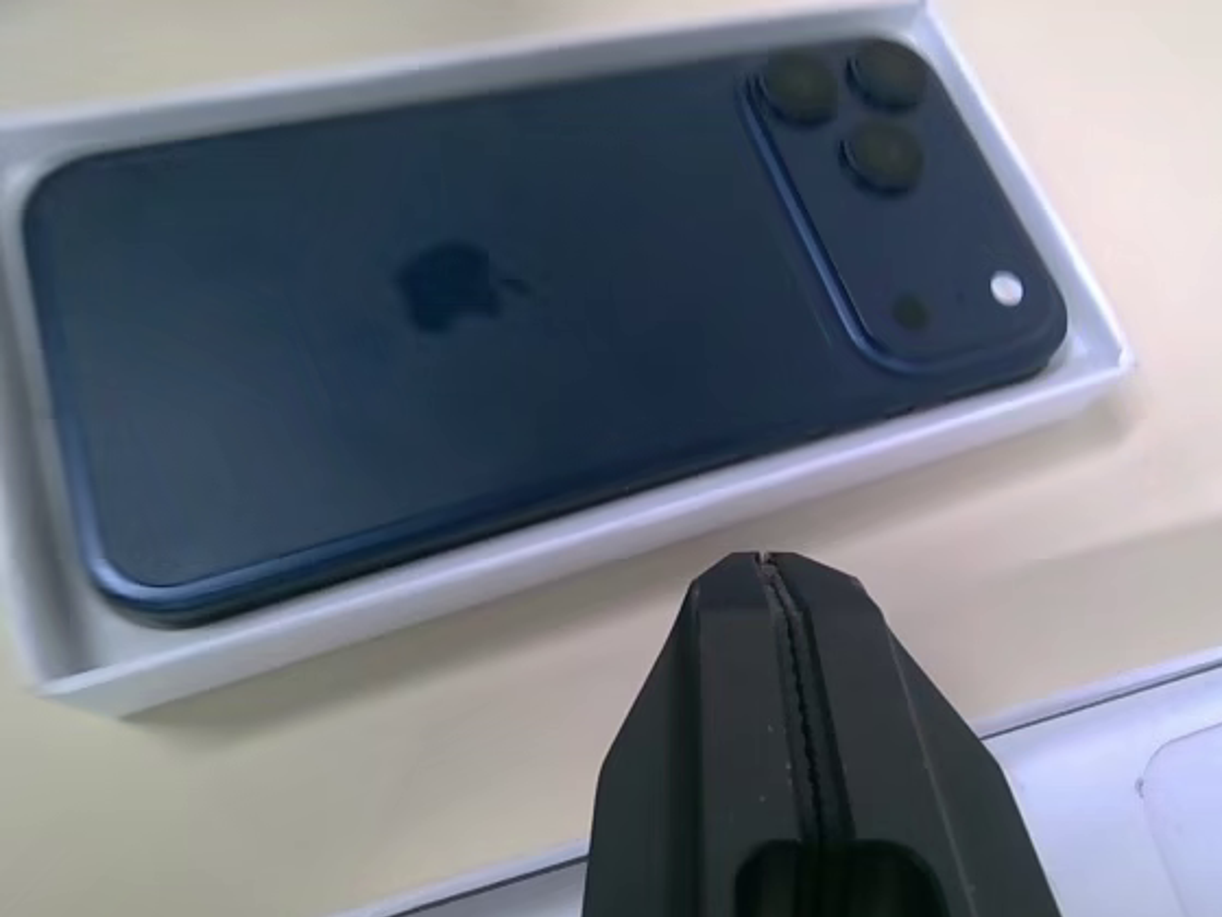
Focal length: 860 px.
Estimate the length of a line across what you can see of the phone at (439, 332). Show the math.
True size ≈ 16.4 cm
Edge pixels: (53, 407), (1017, 222)
Size in the image = √((1017 - 53)² + (407 - 222)²) = 982 px
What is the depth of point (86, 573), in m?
0.12
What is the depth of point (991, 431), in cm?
15.3
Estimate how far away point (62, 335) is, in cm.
12.6
